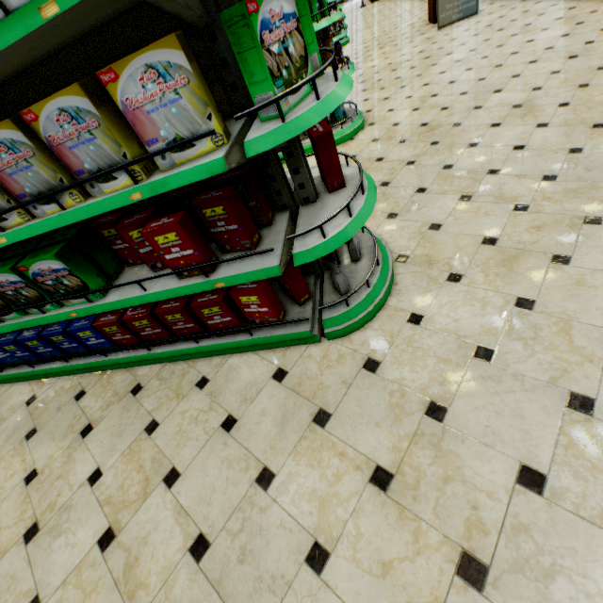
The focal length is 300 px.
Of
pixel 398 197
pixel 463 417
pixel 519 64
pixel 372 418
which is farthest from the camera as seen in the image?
pixel 519 64

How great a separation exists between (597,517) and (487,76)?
5.29 metres

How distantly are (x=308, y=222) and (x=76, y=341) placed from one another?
221 centimetres

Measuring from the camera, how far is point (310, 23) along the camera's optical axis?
148 centimetres

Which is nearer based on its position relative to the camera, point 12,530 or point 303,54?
point 303,54

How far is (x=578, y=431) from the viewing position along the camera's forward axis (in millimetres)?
1339

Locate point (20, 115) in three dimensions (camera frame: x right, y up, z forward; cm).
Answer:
(-119, 79, 128)

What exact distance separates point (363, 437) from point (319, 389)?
392 millimetres

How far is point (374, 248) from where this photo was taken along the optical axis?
2.38 meters

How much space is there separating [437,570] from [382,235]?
2251mm

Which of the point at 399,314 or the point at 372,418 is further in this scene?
the point at 399,314

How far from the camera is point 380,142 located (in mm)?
3996

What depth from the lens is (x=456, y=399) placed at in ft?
5.22

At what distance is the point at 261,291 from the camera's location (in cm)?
193

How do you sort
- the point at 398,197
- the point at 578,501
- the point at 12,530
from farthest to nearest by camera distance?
the point at 398,197 → the point at 12,530 → the point at 578,501

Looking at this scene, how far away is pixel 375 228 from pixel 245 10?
6.44 feet

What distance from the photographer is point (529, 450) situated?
1350 millimetres

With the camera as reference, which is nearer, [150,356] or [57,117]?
[57,117]

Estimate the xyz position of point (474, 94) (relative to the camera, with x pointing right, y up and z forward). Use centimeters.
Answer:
(230, 275, 402)

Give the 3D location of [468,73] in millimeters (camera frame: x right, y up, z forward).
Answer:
(2535, 3449, 4570)

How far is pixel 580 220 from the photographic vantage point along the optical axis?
2.09m

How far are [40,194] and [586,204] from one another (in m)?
3.40

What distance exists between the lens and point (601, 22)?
421 cm
